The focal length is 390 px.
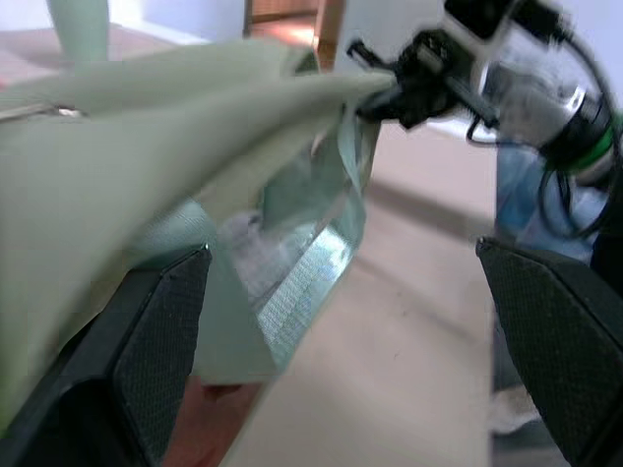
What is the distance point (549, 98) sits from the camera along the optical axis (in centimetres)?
29.4

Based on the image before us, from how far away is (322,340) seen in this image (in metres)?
0.25

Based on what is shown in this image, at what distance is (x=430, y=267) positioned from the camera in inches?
12.93

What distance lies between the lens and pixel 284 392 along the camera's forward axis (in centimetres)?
21.5

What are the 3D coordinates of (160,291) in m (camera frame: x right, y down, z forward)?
(-0.028, 0.011, 0.071)

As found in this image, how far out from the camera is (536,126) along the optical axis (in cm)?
30.7

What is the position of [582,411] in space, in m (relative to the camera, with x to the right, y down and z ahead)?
(0.045, 0.030, 0.064)

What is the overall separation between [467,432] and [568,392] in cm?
17.9

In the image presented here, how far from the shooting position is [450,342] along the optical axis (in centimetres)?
26.7

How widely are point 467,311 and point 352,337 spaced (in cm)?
10.0

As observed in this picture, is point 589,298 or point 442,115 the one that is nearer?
point 589,298

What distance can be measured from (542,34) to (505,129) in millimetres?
80

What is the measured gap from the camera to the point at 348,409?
0.21m

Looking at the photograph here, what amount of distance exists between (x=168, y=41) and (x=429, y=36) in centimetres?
64.8

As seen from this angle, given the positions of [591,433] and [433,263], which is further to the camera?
[433,263]

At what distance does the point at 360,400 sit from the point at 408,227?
194mm

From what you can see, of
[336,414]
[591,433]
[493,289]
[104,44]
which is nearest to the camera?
[591,433]

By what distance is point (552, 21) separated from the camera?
9.98 inches

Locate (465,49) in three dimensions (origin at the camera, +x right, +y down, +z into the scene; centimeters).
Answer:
(10.5, -12.6, 26.1)

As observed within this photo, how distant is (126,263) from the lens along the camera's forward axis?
0.08m

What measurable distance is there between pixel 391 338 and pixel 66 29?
0.50 metres

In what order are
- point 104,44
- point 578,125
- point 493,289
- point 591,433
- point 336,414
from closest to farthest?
point 591,433
point 493,289
point 336,414
point 578,125
point 104,44
